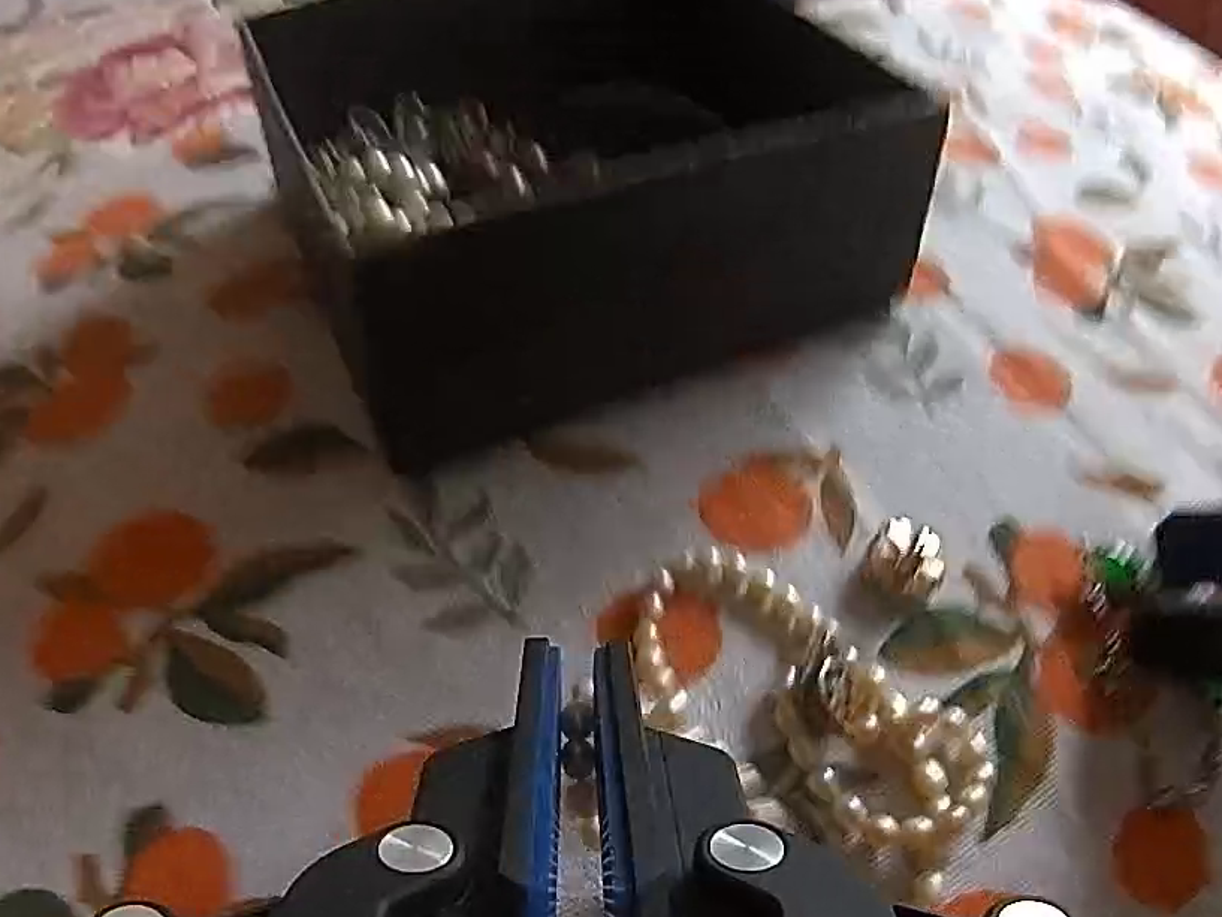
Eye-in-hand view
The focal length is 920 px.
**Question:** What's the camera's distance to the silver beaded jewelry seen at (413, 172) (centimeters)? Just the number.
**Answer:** 21.1

